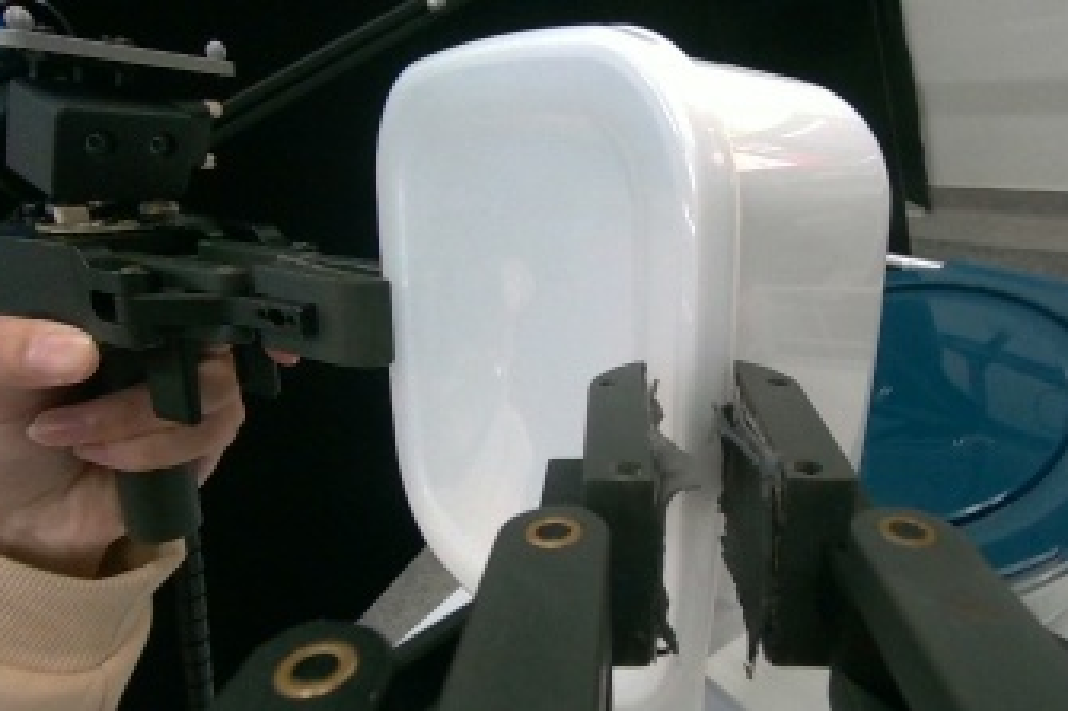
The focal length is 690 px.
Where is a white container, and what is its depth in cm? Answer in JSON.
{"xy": [632, 192], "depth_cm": 10.7}
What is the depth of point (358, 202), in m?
1.058
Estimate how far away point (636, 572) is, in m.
0.075
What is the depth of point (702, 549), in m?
0.100
